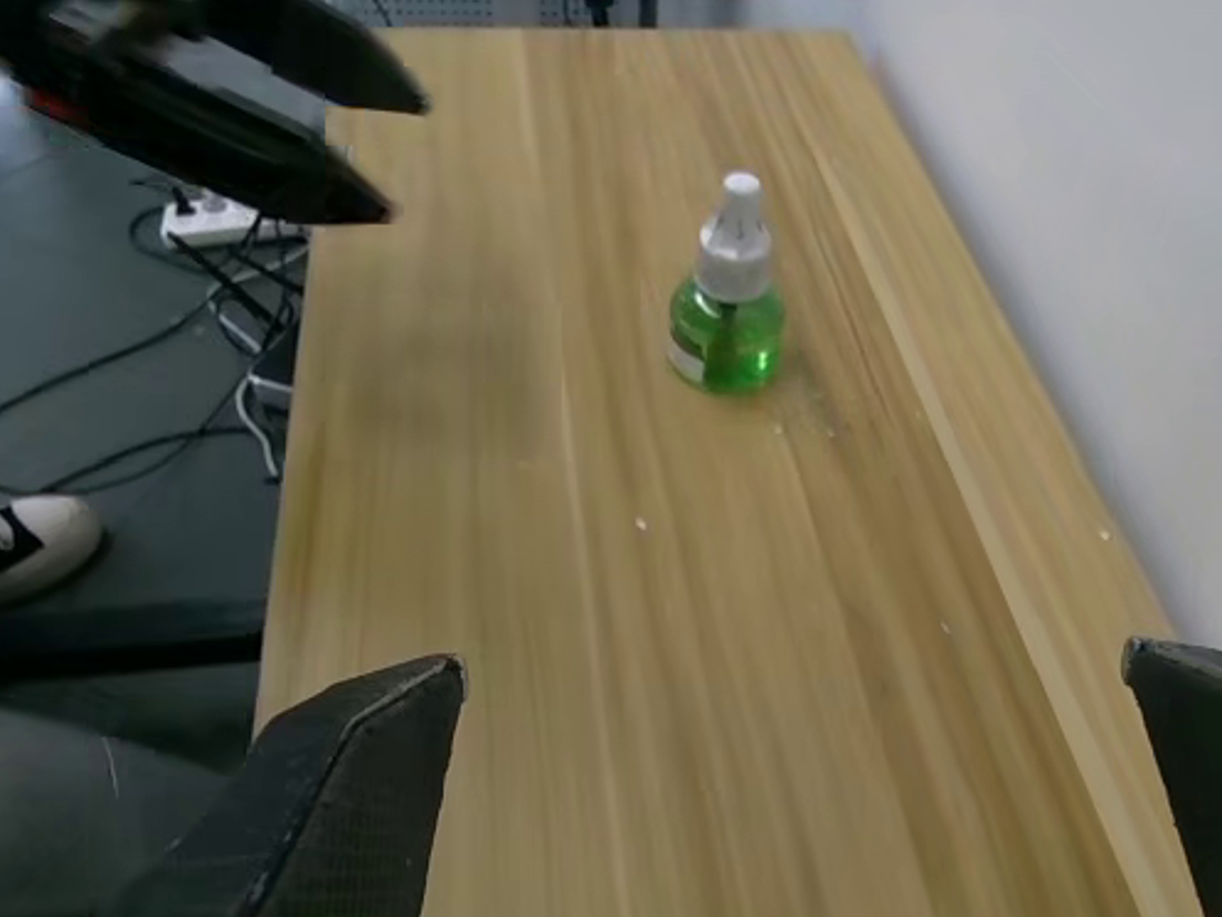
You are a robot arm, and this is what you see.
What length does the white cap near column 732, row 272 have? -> 4.6 cm
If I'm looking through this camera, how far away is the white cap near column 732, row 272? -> 36.3 cm
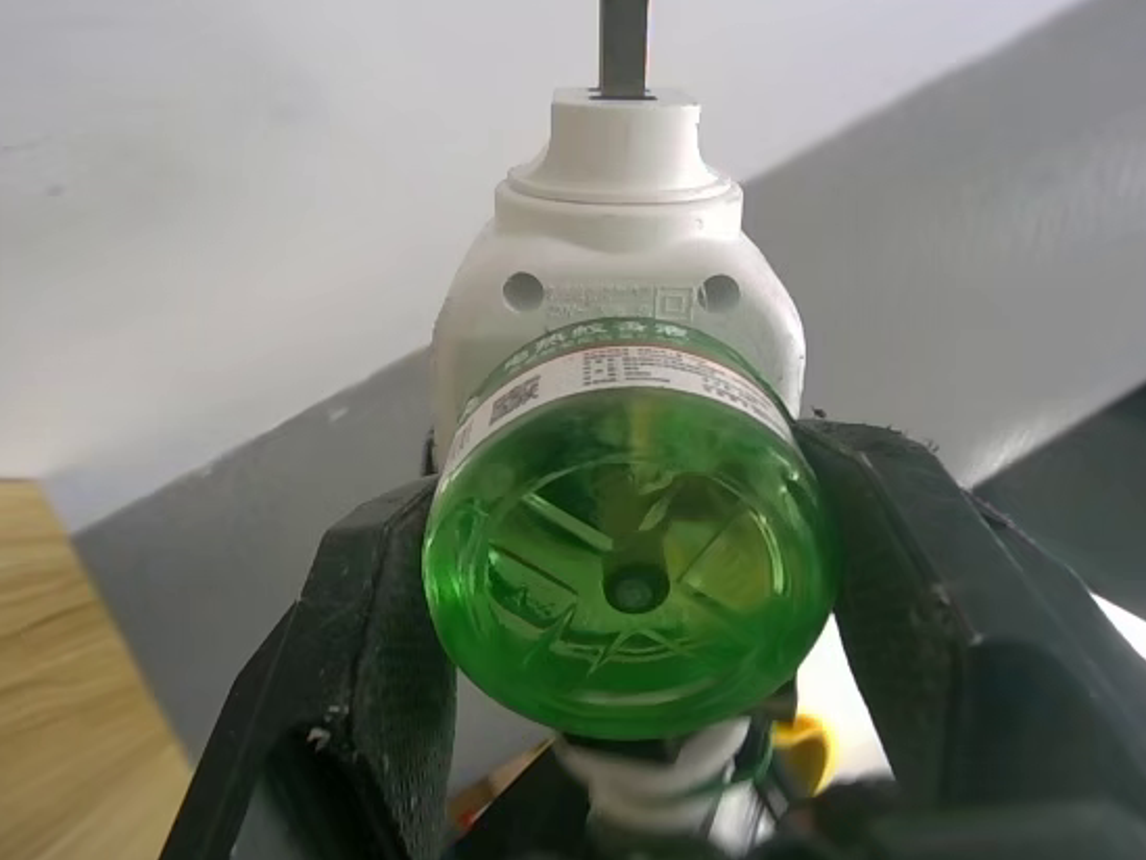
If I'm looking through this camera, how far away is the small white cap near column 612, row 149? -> 10.0 cm
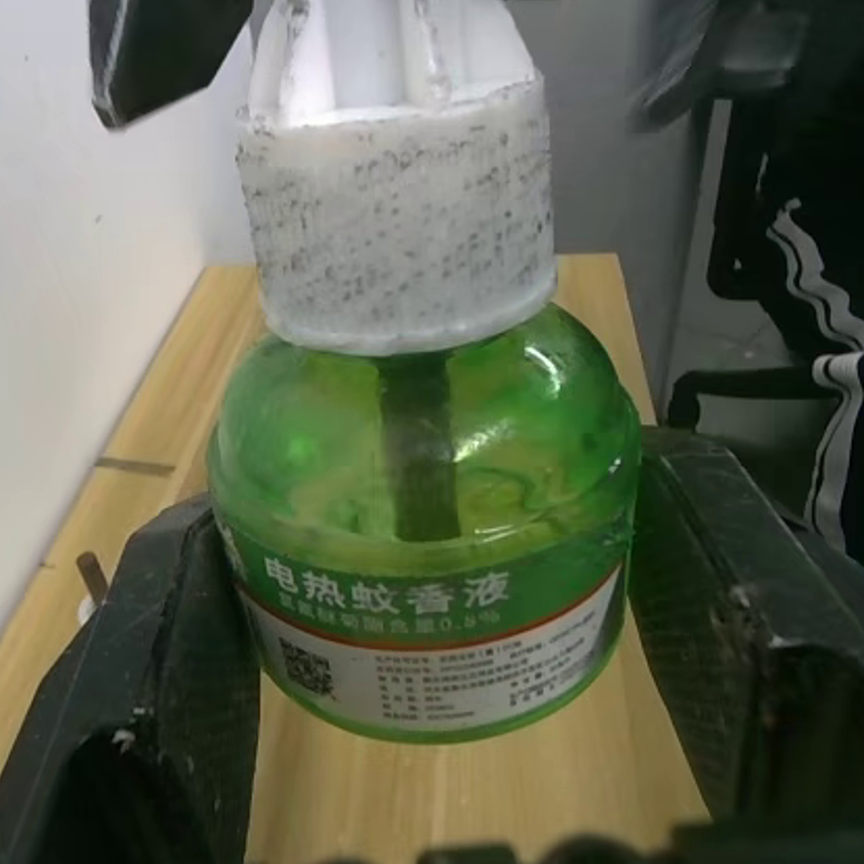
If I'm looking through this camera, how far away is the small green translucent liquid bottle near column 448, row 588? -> 6.8 cm
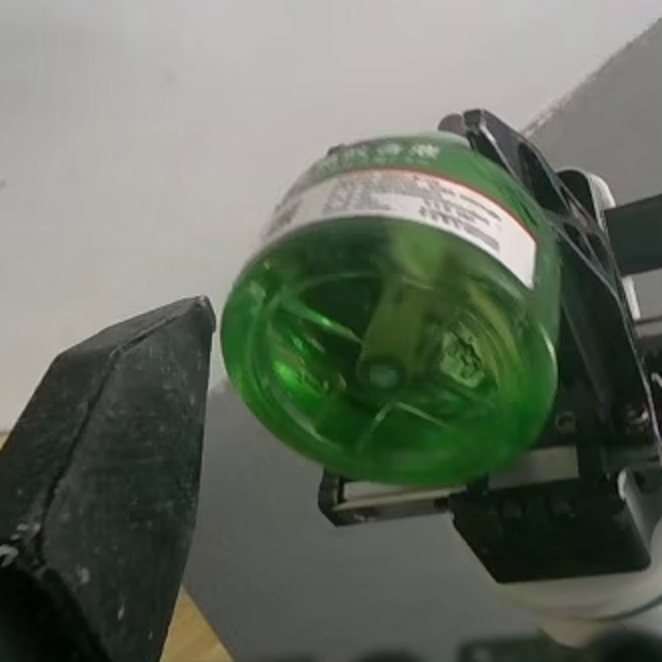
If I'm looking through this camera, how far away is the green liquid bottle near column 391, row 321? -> 10.0 cm
